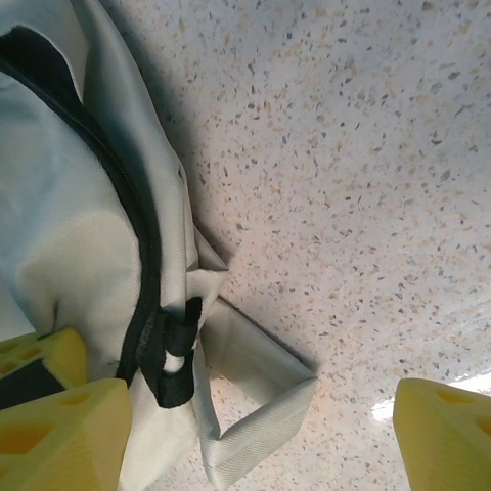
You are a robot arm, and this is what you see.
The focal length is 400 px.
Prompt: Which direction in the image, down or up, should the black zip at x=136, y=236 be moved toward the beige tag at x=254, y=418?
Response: down

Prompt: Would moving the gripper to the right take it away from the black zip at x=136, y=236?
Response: yes

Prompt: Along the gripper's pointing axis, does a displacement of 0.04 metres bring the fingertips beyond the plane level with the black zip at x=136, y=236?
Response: no

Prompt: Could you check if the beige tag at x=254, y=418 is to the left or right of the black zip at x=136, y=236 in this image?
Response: right

